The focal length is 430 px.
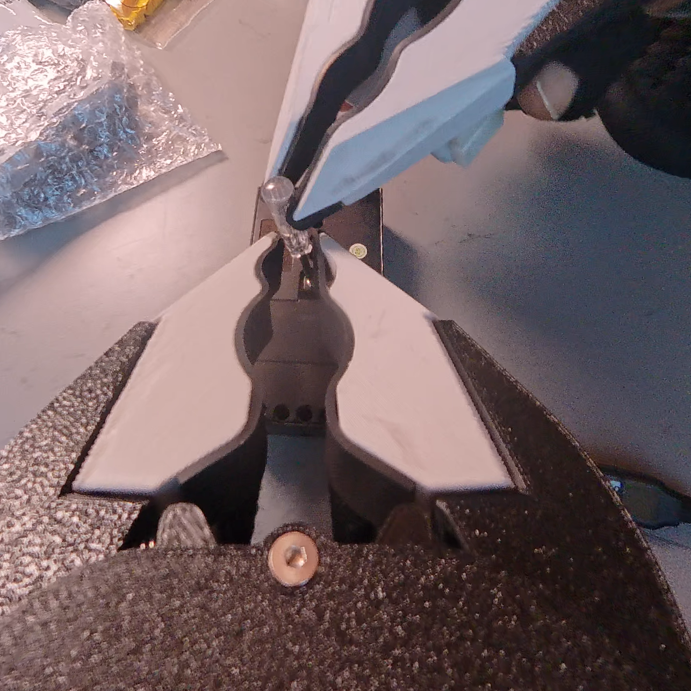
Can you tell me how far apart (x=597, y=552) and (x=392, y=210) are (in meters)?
0.174

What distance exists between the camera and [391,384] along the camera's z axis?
84 millimetres

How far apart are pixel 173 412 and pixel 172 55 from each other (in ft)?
0.901

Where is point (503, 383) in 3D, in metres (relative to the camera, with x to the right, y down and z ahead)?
(0.029, 0.006, 0.086)

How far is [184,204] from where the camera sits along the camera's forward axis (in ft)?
0.684

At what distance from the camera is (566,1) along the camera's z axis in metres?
0.089

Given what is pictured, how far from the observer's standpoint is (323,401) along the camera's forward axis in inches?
6.58

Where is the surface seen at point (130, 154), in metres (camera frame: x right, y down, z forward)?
(-0.114, -0.102, 0.207)

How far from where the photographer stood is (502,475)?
0.072 metres

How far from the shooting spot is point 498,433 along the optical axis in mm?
78

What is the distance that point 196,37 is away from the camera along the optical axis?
252 millimetres

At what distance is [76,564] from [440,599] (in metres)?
0.045

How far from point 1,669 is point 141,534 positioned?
0.018 m

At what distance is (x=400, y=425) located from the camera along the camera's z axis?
3.05 inches

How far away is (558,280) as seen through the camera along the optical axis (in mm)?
201

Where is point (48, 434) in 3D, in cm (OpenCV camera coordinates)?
(-4.9, 1.4, 6.9)
